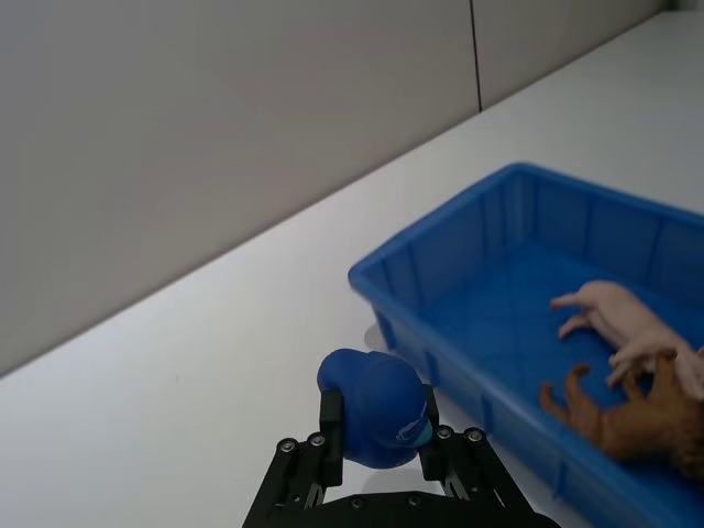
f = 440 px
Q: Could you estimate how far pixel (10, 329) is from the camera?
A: Approximately 39.8 cm.
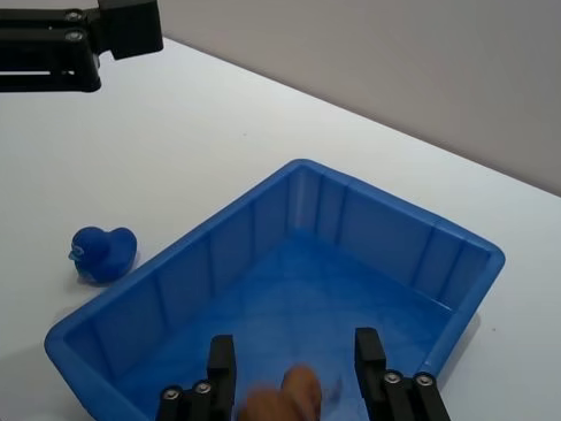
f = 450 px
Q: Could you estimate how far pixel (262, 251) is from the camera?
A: Approximately 37.8 cm.
